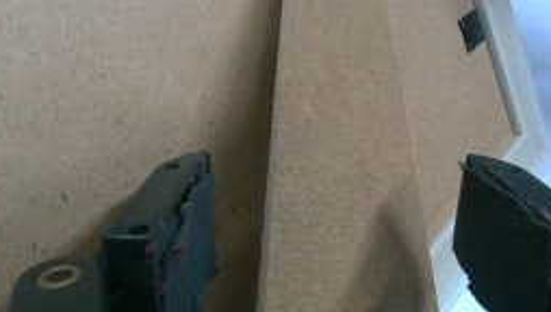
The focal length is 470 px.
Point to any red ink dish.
I'd need a view that shows the red ink dish, and this one doesn't.

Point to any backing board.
(50, 53)

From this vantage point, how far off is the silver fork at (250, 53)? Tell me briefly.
This image doesn't seem to have a silver fork in it.

